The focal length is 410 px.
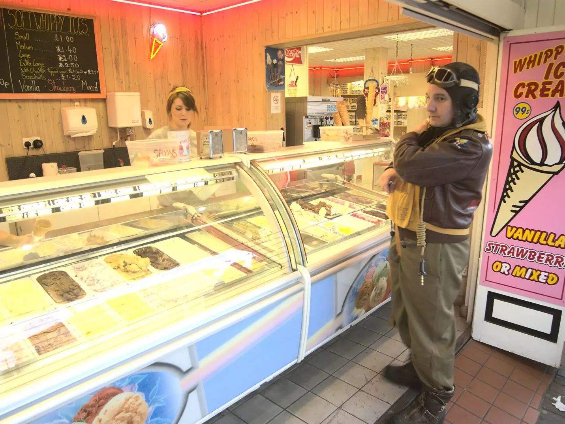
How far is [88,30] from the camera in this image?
5553 millimetres

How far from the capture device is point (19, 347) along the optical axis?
1.78 m

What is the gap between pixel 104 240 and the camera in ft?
8.88

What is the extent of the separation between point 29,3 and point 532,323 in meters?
6.48

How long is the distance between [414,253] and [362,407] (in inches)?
45.2

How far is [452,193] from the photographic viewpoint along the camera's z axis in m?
2.49

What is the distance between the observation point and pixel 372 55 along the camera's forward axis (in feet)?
40.4

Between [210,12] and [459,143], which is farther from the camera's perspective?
[210,12]

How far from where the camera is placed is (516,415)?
2836 millimetres

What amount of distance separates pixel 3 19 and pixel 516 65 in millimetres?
5507

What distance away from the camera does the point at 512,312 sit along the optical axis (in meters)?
3.46

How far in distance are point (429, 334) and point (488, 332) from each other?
1279mm

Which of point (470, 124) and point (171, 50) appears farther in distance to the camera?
point (171, 50)

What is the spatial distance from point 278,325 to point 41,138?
4.56m

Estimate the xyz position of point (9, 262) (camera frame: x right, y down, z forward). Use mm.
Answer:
(-1558, 288, 2316)

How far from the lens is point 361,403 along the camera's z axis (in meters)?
2.90

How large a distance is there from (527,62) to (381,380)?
2.62 m

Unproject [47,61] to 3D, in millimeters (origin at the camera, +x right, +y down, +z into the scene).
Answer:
(-3048, -1943, 5271)

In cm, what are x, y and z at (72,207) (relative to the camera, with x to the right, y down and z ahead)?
(-104, -2, 202)

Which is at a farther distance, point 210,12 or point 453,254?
point 210,12

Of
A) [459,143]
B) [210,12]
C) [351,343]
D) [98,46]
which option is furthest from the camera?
[210,12]

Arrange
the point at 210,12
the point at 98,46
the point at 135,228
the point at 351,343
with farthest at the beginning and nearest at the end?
1. the point at 210,12
2. the point at 98,46
3. the point at 351,343
4. the point at 135,228

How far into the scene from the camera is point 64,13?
5291mm
